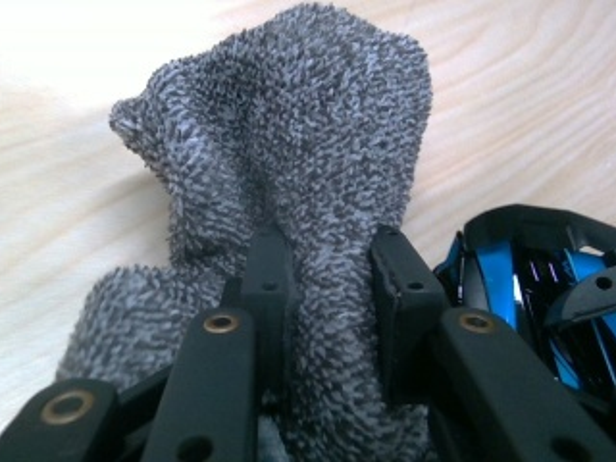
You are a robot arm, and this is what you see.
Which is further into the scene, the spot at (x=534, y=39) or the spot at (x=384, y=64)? The spot at (x=534, y=39)
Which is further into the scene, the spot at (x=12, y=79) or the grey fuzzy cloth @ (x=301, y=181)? The spot at (x=12, y=79)
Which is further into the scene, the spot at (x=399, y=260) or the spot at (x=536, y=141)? The spot at (x=536, y=141)
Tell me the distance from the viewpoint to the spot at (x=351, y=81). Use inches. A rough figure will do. 3 inches
